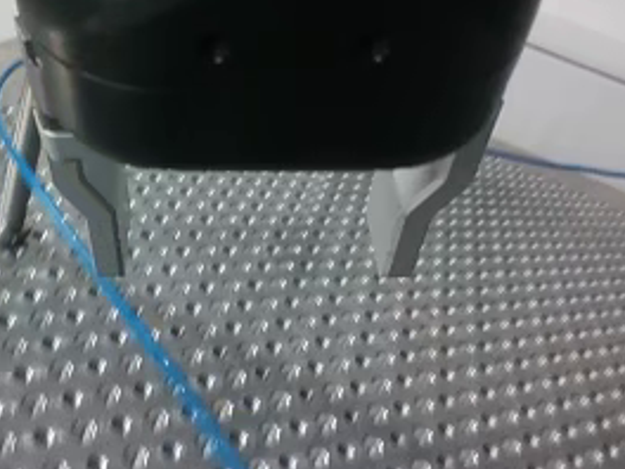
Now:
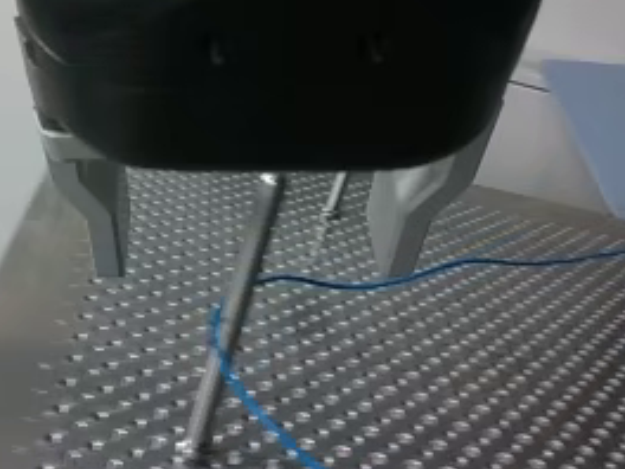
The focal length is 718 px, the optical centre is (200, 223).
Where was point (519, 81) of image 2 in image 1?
out of view
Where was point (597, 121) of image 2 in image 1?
out of view
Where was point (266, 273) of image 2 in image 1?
hidden
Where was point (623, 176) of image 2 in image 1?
out of view
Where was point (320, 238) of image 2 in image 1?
hidden
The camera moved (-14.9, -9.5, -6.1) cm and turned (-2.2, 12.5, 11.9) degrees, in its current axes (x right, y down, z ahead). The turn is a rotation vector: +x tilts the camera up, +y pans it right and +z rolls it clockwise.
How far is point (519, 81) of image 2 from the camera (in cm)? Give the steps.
In image 1: out of view, so can't triangulate
Estimated depth ~ 120.6 cm
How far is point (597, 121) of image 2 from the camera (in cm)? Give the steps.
In image 1: out of view, so can't triangulate
Estimated depth ~ 110.4 cm
